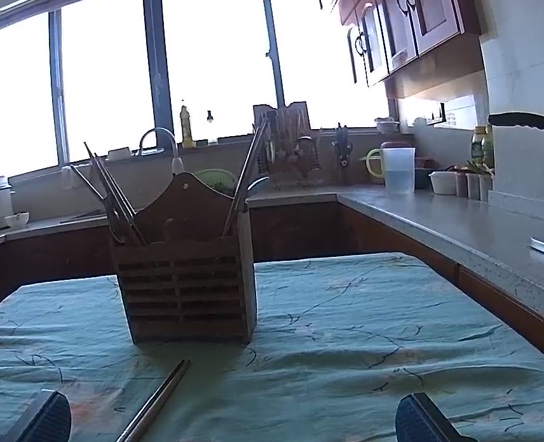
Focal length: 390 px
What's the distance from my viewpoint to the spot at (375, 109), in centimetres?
228.9 cm or so.

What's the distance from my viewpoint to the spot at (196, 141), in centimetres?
209.9 cm or so.

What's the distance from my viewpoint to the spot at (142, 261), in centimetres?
38.8 cm or so.

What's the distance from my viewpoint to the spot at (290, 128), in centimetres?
196.1 cm or so.

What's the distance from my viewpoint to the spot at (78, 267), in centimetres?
148.0 cm or so.

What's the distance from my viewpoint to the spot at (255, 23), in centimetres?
216.4 cm or so.

